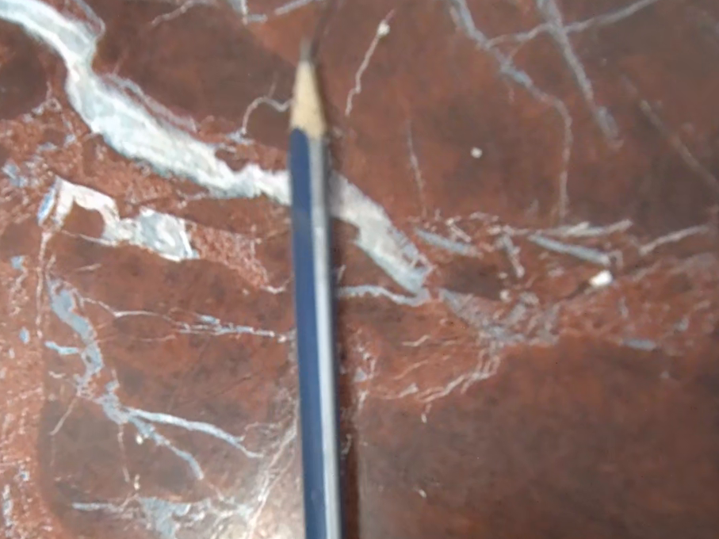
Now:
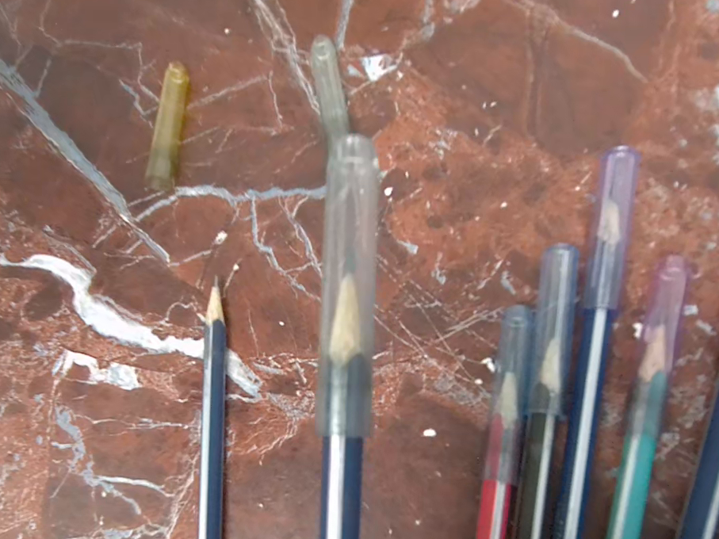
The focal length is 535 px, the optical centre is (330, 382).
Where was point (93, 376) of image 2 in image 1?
[110, 232]
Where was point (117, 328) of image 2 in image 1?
[150, 143]
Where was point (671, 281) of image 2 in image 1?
out of view
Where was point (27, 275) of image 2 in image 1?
out of view
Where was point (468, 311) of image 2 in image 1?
out of view
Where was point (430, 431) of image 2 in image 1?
out of view
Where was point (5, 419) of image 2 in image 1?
out of view
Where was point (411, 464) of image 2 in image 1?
out of view
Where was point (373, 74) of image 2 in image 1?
out of view
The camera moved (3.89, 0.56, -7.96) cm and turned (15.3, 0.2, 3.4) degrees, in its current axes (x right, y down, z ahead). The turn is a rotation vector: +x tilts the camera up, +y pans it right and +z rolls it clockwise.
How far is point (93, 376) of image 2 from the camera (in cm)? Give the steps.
Same point in image 1: (110, 232)
Lens distortion: small, but non-square pixels can throw off triangulation
Estimated depth ≈ 19.1 cm
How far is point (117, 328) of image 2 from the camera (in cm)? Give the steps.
Same point in image 1: (150, 143)
Lens distortion: small, but non-square pixels can throw off triangulation
Estimated depth ≈ 19.3 cm
